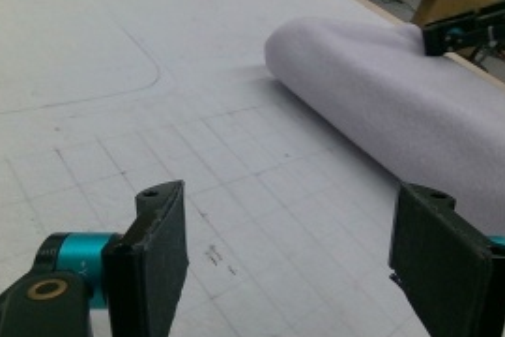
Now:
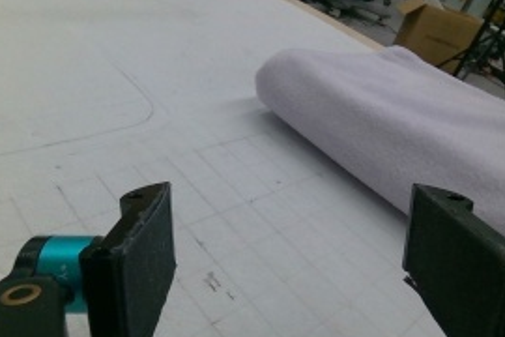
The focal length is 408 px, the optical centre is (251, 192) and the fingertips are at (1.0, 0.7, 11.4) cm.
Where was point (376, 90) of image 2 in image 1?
[390, 63]
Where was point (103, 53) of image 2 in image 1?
[110, 13]
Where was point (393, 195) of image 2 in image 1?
[403, 171]
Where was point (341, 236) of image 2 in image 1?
[349, 214]
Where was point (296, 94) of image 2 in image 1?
[306, 63]
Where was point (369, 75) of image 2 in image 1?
[383, 49]
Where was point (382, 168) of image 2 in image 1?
[392, 142]
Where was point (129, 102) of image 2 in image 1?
[135, 65]
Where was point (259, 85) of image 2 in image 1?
[268, 53]
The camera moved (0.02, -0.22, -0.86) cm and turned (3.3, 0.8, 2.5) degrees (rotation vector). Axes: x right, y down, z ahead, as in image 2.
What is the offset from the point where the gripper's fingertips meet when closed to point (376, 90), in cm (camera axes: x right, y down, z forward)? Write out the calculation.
Match in image 1: (390, 63)
Lens distortion: small
Without the rotation = (390, 63) rotated by (-3.3, -0.8, -2.5) degrees = (376, 83)
Shift in y = 83 - 90 = -7 px, too small to triangulate
Depth by eye ~ 26.4 cm
Right of the camera = (x - centre x) * depth / focal length = (376 - 251) * 26.4 / 408 = 8.1 cm
Down from the camera = (y - centre y) * depth / focal length = (90 - 192) * 26.4 / 408 = -6.6 cm
From the fingertips = (right, down, depth) - fingertips = (8.1, -6.6, 26.4) - (1.0, 0.7, 11.4) = (7.1, -7.3, 15.0) cm
Between the fingers? no
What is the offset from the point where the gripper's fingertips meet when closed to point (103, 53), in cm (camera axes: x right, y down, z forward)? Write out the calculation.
Match in image 1: (110, 13)
Lens distortion: small
Without the rotation = (110, 13) rotated by (-3.3, -0.8, -2.5) degrees = (100, 46)
Shift in y = 46 - 53 = -7 px, too small to triangulate
Depth by eye ~ 29.9 cm
Right of the camera = (x - centre x) * depth / focal length = (103 - 251) * 29.9 / 408 = -10.8 cm
Down from the camera = (y - centre y) * depth / focal length = (53 - 192) * 29.9 / 408 = -10.2 cm
From the fingertips = (right, down, depth) - fingertips = (-10.8, -10.2, 29.9) - (1.0, 0.7, 11.4) = (-11.8, -10.9, 18.5) cm
Between the fingers? no
